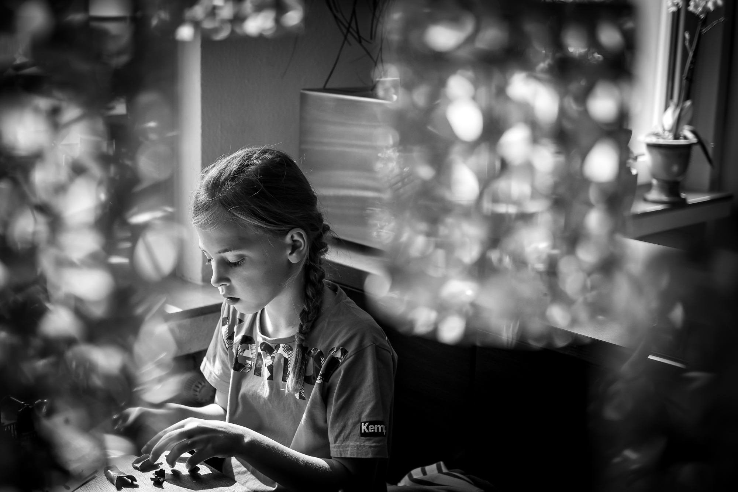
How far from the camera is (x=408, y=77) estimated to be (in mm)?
1127

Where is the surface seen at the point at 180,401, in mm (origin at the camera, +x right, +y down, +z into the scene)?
(-322, 265, 1279)

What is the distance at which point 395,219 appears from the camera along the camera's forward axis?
1.19m

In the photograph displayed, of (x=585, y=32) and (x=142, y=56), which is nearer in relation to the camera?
(x=585, y=32)

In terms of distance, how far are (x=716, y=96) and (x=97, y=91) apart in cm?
107

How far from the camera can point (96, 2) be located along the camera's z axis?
3.71 ft

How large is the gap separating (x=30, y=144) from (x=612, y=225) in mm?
853

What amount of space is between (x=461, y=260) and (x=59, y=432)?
2.13ft

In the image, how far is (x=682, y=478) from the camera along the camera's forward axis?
0.85 m

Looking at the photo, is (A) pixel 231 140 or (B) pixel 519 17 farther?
(A) pixel 231 140

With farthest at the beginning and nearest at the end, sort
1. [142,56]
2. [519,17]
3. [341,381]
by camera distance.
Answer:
[142,56]
[519,17]
[341,381]

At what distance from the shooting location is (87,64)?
1.14 m

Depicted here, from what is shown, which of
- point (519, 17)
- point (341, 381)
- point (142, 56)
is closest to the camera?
point (341, 381)

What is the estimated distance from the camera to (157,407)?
113cm

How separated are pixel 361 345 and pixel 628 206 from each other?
0.46 meters

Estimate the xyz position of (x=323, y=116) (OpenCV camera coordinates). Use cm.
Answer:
(-8, -23, 131)

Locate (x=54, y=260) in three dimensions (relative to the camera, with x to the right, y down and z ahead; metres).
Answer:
(-0.49, 0.02, 1.17)

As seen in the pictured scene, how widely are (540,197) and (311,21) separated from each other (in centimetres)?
59

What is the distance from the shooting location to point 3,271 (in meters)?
1.12

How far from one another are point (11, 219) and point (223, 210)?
1.50 ft

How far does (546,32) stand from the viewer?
99cm

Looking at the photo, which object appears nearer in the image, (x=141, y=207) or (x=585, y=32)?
(x=585, y=32)

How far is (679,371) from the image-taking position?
2.81 feet
